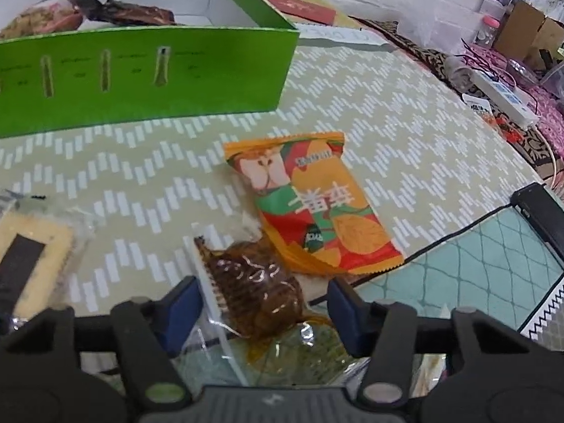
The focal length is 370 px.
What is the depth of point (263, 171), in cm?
19.6
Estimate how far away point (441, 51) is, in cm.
81.9
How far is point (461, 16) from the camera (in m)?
1.078
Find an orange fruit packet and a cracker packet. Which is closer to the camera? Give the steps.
Orange fruit packet: pixel (313, 201), depth ≈ 19.2 cm
Cracker packet: pixel (14, 258), depth ≈ 13.2 cm
Comparison: 13.2 < 19.2
Closer to the camera: cracker packet
